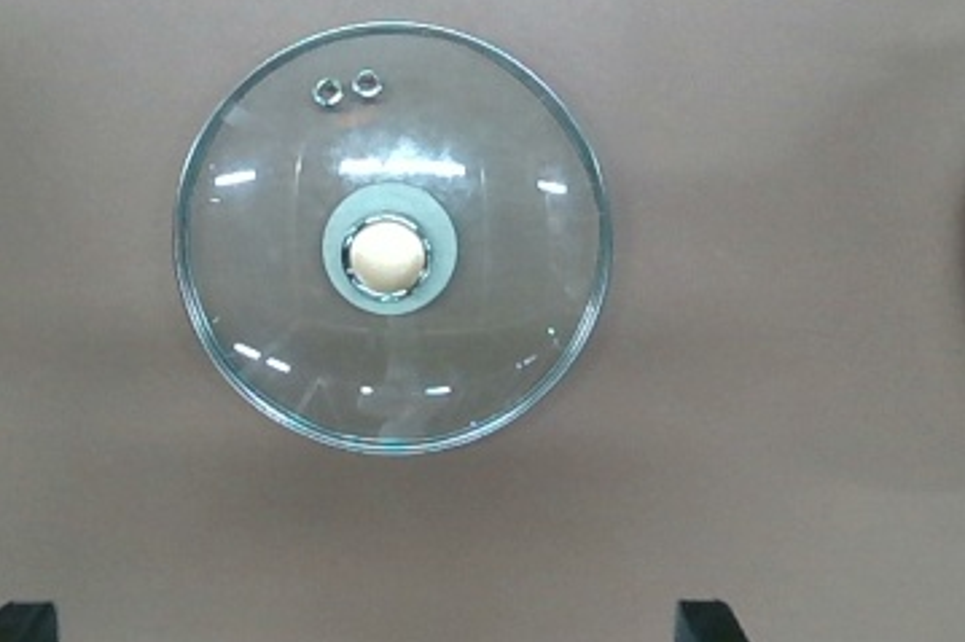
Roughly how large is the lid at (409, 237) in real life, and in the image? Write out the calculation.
True size ≈ 23.8 cm
Edge pixels: (176, 237), (608, 237)
Size in pixels = 608 − 176 = 432 px
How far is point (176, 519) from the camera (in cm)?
59.4
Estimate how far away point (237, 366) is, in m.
0.58
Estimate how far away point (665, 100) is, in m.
0.57
